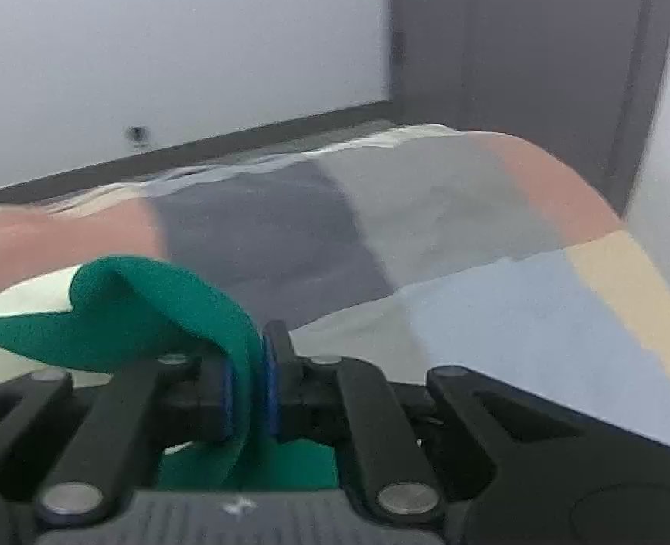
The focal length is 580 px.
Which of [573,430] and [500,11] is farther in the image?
[500,11]

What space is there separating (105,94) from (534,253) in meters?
1.18

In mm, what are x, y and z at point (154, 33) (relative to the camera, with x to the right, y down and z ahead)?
(-408, -547, 1189)

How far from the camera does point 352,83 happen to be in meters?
1.42

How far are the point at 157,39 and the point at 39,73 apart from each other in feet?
0.99

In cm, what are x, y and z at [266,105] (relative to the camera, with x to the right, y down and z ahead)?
(-16.8, -42.2, 140.2)

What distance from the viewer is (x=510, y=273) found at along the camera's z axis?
38.6 cm

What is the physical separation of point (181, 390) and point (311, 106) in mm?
1415

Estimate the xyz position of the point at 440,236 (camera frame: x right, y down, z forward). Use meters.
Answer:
(0.076, -0.025, 0.410)

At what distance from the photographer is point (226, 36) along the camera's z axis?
1.24m

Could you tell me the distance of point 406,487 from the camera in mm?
65

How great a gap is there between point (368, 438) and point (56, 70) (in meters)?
1.37

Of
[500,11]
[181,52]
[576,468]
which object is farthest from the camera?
[181,52]

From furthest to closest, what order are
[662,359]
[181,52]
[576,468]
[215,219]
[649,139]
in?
[181,52] → [649,139] → [215,219] → [662,359] → [576,468]

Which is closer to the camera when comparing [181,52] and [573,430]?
[573,430]

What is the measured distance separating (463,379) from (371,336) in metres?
0.26

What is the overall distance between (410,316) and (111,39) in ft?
3.69

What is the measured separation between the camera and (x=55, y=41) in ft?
3.69

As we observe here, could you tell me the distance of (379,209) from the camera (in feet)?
1.40

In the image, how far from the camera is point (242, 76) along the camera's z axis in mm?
1329

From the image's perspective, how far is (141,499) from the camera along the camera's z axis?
0.192ft

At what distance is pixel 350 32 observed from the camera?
131.8 centimetres
